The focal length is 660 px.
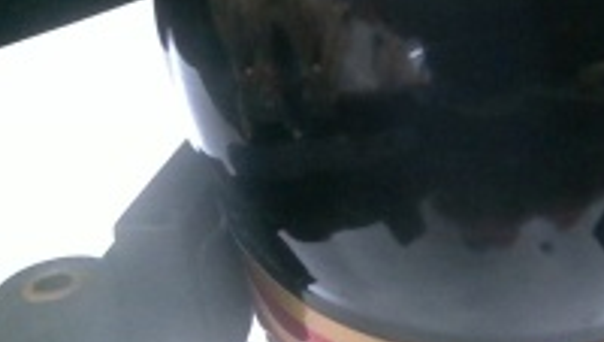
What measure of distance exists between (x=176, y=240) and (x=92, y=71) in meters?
0.344

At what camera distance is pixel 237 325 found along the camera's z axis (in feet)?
0.294

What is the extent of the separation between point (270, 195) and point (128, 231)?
2.4 centimetres

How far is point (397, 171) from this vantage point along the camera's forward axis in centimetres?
5.2

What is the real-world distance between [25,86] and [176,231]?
348mm

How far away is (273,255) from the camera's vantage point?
7.0 cm

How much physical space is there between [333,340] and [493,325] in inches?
0.71

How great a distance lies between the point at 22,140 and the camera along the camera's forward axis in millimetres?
348

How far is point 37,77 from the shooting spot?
401 millimetres

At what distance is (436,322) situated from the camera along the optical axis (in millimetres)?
62

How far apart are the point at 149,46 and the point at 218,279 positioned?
351mm

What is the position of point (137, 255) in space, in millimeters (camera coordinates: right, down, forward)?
(-18, 9, 78)

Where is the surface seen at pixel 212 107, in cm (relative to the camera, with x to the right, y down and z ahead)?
(-0.8, -0.6, 6.2)

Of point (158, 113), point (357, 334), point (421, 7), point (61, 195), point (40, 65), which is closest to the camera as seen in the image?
point (421, 7)

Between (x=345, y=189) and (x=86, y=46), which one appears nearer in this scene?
(x=345, y=189)

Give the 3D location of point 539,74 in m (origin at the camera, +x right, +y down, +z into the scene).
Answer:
(0.017, -0.007, 0.045)

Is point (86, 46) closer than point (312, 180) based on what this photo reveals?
No

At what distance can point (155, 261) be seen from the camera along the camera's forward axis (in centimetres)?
7.8

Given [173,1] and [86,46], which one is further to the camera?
[86,46]

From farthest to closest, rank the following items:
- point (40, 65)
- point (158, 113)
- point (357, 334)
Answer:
point (40, 65), point (158, 113), point (357, 334)

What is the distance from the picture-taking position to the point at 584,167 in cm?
4.9

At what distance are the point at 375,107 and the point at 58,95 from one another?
0.359 meters

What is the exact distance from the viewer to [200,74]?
6.1 cm
